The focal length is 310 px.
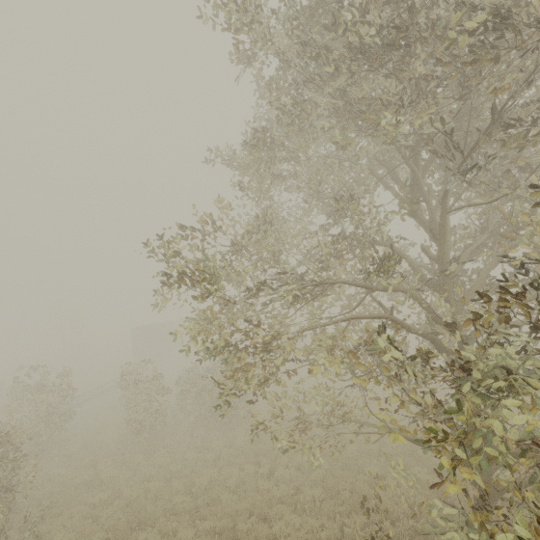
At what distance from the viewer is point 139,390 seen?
50.2 ft

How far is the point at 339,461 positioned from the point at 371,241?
29.5ft

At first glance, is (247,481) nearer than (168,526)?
No

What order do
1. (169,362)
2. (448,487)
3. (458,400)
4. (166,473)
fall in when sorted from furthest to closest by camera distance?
(169,362)
(166,473)
(458,400)
(448,487)

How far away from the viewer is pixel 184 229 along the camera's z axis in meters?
6.56

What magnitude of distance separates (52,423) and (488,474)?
18.8 meters

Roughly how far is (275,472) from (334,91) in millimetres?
12184

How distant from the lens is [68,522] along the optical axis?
997cm

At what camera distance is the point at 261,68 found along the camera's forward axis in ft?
19.7

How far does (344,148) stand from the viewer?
19.1 feet

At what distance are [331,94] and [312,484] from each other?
1212cm

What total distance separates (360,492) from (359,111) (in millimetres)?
11229

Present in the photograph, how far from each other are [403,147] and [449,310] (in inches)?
141

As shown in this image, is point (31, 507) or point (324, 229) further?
point (31, 507)

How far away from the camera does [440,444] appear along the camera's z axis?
2683 mm

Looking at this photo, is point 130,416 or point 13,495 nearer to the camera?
point 13,495

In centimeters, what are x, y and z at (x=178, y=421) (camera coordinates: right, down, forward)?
(-531, 890, 1808)

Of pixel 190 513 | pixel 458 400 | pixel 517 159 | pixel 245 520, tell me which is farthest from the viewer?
pixel 190 513

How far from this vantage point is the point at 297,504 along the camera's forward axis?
10.0m

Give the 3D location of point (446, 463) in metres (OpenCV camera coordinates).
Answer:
(1.37, 1.49, 2.31)
